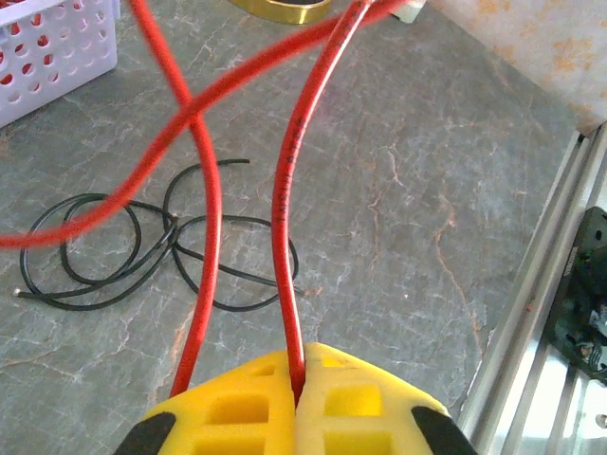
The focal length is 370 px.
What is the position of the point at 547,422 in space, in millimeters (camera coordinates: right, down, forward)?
(185, 145, 275)

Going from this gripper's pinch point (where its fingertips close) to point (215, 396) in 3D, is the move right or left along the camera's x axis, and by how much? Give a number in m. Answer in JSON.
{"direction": "left", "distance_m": 0.016}

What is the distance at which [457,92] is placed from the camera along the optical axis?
0.452m

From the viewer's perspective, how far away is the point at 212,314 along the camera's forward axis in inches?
9.48

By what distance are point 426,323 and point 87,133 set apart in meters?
0.292

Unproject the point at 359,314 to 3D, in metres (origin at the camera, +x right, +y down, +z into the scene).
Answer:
(0.044, 0.063, 0.272)

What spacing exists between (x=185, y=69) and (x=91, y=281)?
0.677 ft

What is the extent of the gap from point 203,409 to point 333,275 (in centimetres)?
22.1

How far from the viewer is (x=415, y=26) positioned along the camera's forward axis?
49.8 centimetres

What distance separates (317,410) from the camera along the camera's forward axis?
0.062 metres

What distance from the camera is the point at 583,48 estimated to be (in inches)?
20.12

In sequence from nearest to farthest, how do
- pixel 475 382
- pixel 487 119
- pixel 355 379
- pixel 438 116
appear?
pixel 355 379 < pixel 475 382 < pixel 438 116 < pixel 487 119

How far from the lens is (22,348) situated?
201 mm

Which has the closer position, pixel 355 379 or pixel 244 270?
pixel 355 379

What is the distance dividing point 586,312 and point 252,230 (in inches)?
12.10

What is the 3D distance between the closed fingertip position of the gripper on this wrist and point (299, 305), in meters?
0.169

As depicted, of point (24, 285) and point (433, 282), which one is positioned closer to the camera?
point (24, 285)

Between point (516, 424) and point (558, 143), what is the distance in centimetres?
36.4

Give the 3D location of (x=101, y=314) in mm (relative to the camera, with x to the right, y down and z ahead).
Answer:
(-117, 51, 221)

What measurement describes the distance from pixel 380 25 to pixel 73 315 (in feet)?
1.528

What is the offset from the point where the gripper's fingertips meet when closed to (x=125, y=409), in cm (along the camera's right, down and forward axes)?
(-9.6, 6.4, 10.9)

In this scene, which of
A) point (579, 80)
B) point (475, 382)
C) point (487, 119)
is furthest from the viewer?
point (579, 80)

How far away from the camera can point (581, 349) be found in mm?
309

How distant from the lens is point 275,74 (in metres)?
0.367

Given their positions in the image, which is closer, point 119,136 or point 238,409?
point 238,409

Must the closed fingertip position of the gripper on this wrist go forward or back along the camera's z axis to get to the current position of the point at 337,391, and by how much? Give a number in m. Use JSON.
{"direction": "back", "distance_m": 0.023}

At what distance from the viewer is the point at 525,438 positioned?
26.3cm
